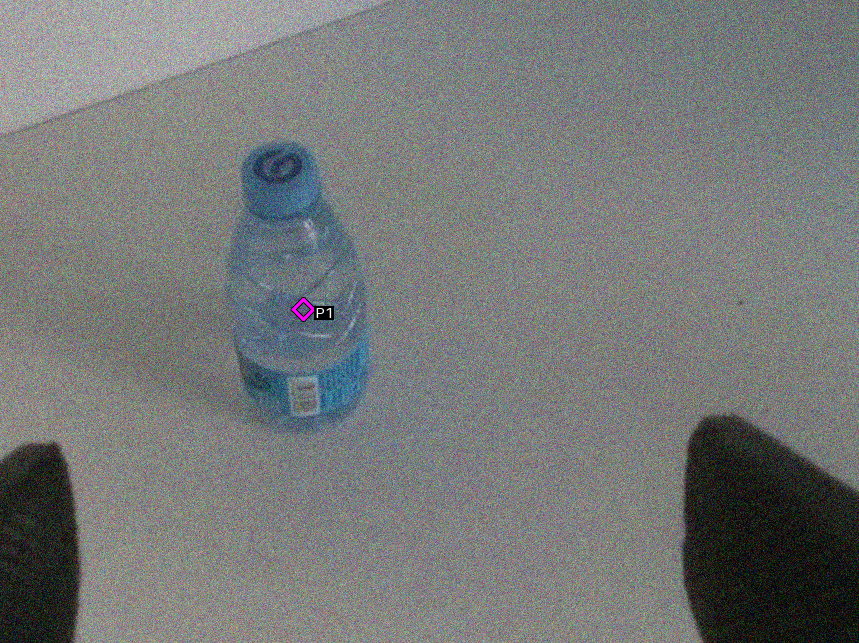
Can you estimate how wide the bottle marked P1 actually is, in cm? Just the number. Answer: 6.1
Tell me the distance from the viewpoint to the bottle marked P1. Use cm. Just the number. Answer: 43.1
